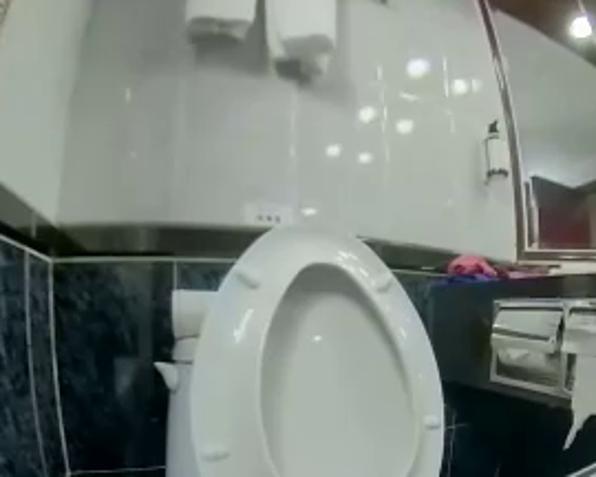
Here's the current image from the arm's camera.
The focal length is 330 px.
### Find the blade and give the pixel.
I don't see the blade anywhere in the frame.

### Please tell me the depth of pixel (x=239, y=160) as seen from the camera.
Pixel (x=239, y=160) sits about 0.687 m away.

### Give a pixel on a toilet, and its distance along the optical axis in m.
(x=310, y=383), 0.413 m

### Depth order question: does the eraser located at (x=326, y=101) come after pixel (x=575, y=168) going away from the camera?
I can't tell, because I don't see any eraser.

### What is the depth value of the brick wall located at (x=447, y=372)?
No brick wall in view, so I can't say.

